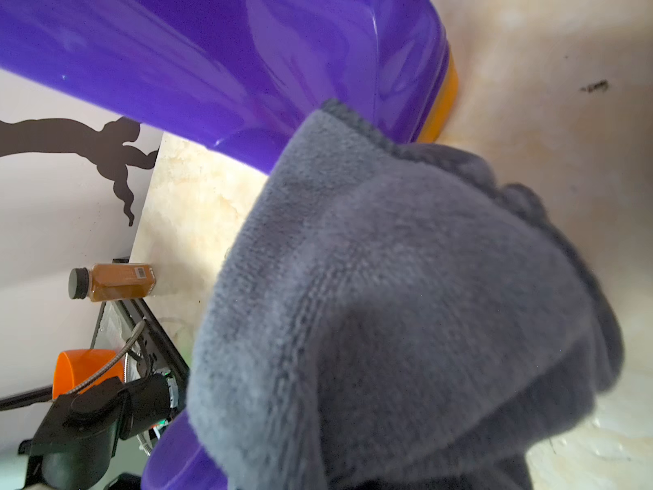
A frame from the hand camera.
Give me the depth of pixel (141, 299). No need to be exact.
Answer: About 19 in
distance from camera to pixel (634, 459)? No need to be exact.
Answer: About 6 in
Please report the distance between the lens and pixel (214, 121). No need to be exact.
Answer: About 4 in
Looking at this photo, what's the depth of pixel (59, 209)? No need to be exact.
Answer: About 18 in
